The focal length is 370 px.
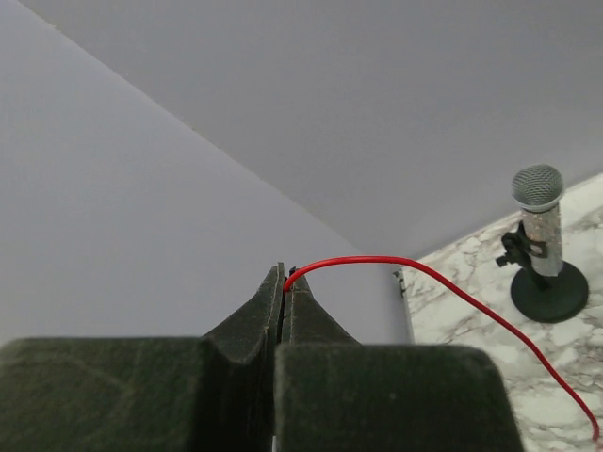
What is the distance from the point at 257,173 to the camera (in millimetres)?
698

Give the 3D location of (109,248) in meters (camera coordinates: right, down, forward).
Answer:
(-0.221, 0.020, 0.418)

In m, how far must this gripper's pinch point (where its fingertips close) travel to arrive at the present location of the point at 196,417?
0.113

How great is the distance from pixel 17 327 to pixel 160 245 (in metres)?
0.176

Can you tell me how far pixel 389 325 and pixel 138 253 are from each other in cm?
55.0

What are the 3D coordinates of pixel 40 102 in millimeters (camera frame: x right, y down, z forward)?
(-319, -156, 442)

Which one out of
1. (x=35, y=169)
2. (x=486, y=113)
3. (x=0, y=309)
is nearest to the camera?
(x=0, y=309)

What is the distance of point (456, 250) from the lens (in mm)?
801

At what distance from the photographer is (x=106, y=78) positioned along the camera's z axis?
0.537 m

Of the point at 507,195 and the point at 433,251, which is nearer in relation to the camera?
the point at 507,195

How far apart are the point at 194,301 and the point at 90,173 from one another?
0.661ft

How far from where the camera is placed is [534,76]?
0.545 metres

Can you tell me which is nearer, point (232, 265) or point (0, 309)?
point (0, 309)

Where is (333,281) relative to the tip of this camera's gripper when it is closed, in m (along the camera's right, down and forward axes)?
(0.062, 0.079, 0.564)

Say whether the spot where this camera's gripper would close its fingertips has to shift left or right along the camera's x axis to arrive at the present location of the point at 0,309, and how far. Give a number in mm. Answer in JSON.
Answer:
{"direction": "left", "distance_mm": 259}

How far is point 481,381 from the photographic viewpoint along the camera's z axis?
0.032m

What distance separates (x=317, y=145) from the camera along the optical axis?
2.129ft

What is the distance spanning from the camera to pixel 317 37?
20.22 inches

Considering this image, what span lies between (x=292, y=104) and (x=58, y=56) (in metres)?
0.329

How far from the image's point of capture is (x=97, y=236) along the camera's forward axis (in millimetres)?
414

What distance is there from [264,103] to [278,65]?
67 millimetres

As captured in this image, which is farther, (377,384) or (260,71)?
(260,71)

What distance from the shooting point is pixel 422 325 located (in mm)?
767

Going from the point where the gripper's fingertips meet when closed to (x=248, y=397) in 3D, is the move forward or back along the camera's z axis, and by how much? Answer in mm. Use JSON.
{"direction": "back", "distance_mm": 98}

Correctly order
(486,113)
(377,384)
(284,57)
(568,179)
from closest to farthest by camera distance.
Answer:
(377,384) < (284,57) < (486,113) < (568,179)

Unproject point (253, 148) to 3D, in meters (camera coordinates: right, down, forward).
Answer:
(-0.089, -0.146, 0.658)

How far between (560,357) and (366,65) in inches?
21.14
